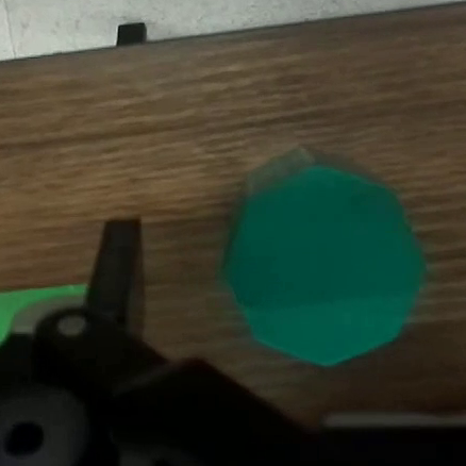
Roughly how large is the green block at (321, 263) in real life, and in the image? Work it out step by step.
Physical size ≈ 3.7 cm
Endpoints: (231, 227), (416, 301)
Size in the image = √((416 - 231)² + (301 - 227)²) = 199 px
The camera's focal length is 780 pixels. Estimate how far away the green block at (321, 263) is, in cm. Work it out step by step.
Depth = focal length × physical size / size in the image = 780 × 3.7 / 199 = 14.5 cm
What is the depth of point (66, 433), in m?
0.12
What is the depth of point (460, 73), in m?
0.19
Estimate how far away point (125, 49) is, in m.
0.19
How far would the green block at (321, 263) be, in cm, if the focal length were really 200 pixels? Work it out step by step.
Depth = focal length × physical size / size in the image = 200 × 3.7 / 199 = 3.7 cm
